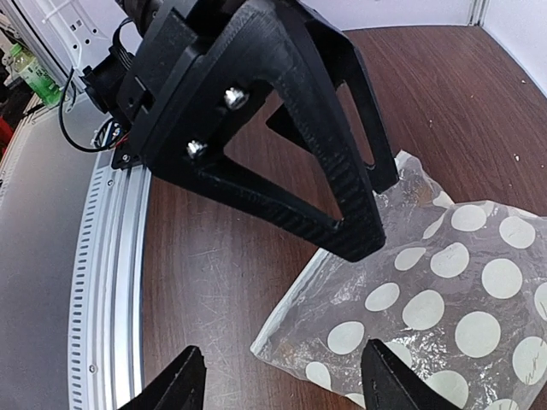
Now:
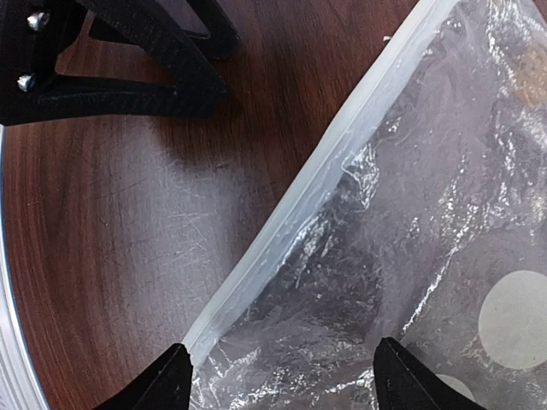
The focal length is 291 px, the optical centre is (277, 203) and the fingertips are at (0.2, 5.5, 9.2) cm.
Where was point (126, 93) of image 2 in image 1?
[288, 207]
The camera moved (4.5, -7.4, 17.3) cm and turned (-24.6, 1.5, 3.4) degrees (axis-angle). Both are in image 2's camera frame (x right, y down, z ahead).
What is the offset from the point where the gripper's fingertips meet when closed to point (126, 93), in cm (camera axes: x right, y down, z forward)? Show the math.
Same point in image 1: (288, 207)
Lens distortion: too large to triangulate
Depth ≈ 8.2 cm
Right of the camera ≈ -5.0 cm
Down from the camera ≈ -3.6 cm
Offset = (right, down, depth) − fingertips = (-5.0, -3.6, 8.2) − (0.2, 5.5, 9.2) = (-5.2, -9.1, -1.0) cm
If I closed now, would that point be between the fingertips? no
